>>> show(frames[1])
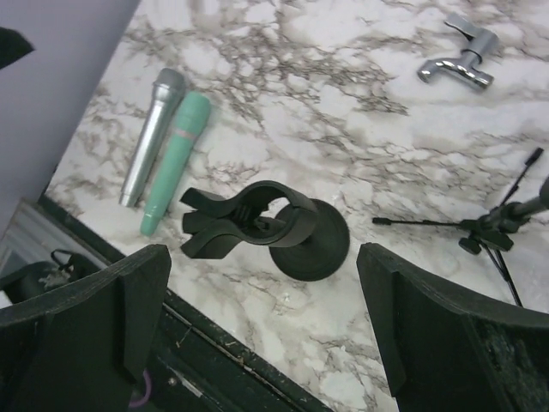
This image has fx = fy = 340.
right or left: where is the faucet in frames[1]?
Right

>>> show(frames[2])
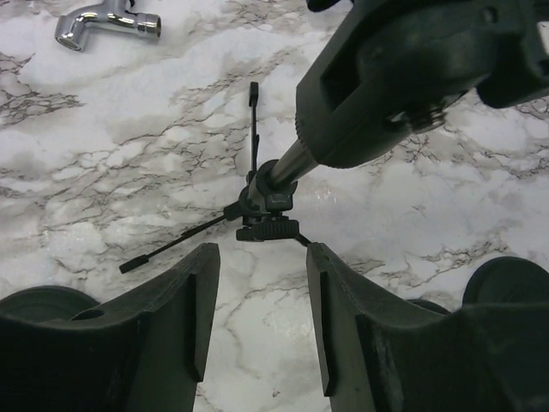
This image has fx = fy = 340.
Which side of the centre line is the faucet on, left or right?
Left

